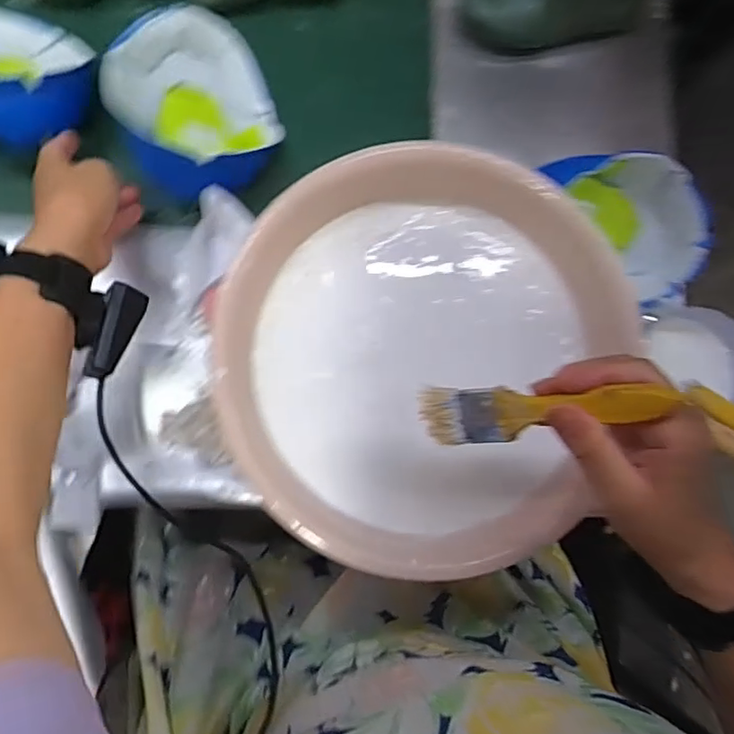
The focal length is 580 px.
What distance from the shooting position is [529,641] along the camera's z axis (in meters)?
0.498

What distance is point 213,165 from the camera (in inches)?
19.73

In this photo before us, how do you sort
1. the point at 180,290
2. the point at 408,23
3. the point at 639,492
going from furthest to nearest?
the point at 408,23 > the point at 180,290 > the point at 639,492

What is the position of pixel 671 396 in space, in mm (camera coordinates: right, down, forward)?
(149, 14, 282)

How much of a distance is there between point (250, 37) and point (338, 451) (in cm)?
46.2

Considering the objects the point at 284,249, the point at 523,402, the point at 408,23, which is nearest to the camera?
the point at 523,402

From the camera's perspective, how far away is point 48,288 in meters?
0.374

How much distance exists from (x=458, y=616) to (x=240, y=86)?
0.544 metres

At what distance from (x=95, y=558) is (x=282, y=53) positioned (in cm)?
56.8

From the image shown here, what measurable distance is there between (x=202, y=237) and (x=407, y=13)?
320 mm

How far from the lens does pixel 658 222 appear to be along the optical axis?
1.743 feet

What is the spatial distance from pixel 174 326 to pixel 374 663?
1.070 feet

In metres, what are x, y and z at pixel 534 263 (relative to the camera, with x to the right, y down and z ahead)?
(0.135, -0.084, 0.466)

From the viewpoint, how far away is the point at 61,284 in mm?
382

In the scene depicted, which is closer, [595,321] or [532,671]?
[532,671]

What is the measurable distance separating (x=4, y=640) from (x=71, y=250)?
0.794 feet

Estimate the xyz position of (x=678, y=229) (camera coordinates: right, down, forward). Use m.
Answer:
(0.278, -0.123, 0.516)

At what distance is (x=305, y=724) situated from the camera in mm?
379

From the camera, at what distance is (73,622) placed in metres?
0.442

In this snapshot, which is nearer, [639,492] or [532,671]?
[639,492]

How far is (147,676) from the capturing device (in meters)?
0.494

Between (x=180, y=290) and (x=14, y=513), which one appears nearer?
(x=14, y=513)

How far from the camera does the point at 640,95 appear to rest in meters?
0.595
